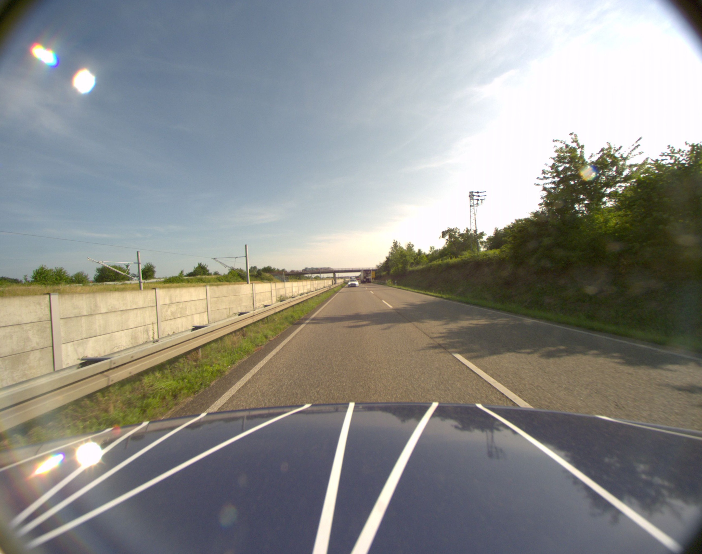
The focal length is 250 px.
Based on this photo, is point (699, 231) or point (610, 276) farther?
point (610, 276)

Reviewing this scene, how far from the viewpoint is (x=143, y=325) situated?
534 inches

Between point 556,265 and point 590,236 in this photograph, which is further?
point 556,265

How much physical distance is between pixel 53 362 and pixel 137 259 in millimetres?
23078

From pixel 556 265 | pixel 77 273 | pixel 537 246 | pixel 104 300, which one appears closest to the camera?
pixel 104 300

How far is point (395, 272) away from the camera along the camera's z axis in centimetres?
6232

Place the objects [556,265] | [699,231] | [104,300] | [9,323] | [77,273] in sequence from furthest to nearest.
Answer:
[77,273] > [556,265] > [104,300] > [9,323] > [699,231]

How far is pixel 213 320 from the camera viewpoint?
20.0 meters

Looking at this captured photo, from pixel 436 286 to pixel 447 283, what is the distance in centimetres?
208

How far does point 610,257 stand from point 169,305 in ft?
75.4

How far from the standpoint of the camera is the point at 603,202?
502 inches

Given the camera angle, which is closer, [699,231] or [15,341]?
[699,231]

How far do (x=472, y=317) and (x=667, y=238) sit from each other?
653 centimetres

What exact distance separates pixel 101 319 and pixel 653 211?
22.8m

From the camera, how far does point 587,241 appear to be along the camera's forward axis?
11098 mm

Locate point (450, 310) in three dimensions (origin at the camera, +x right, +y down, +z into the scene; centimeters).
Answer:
(455, 144, 1143)

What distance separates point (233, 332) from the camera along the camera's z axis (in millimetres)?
5702

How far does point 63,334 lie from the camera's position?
990cm

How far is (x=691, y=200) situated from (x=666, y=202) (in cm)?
52

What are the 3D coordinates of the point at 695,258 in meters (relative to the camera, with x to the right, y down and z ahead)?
(10.62, -0.66, 7.63)

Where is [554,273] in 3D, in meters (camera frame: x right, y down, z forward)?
(10.96, -0.35, 13.35)

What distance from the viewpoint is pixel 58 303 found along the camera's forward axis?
980 cm

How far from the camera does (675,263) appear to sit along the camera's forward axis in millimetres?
8481
